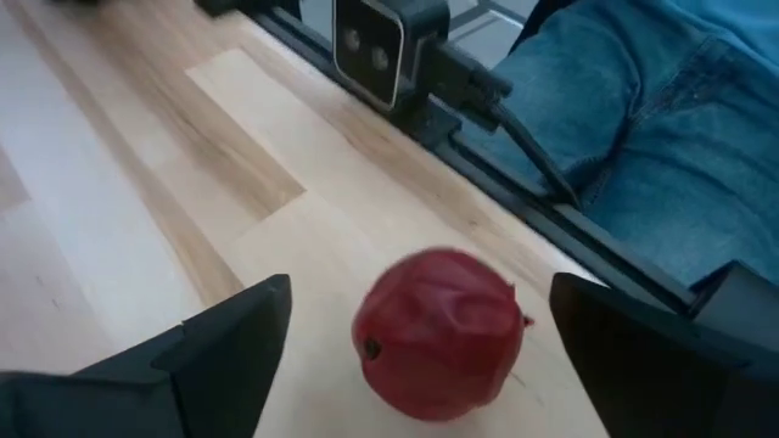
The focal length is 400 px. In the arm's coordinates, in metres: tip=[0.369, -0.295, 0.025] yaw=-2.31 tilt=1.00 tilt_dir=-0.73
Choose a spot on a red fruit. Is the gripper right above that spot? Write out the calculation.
Red fruit: pixel (440, 333)
Spot straight below the gripper: (428, 291)
Gap right in the image ~ 0.002 m
Gap up in the image ~ -0.016 m
Image right, in the arm's axes = (cos(yaw), sin(yaw)) = (cos(-2.31), sin(-2.31)) = (-0.674, -0.739)
Image up, in the arm's axes = (-sin(yaw), cos(yaw)) = (0.739, -0.674)
Move = gap right * image right + gap up * image up = 0.002 * (-0.674, -0.739) + (-0.016) * (0.739, -0.674) = (-0.013, 0.009) m
Goal = tip + move = (0.369, -0.295) + (-0.013, 0.009) = (0.356, -0.286) m
Length of the move = sqrt((-0.013)**2 + 0.009**2) = 0.016 m
Lined up (within 0.02 m)? 0.016 < 0.02, so yes
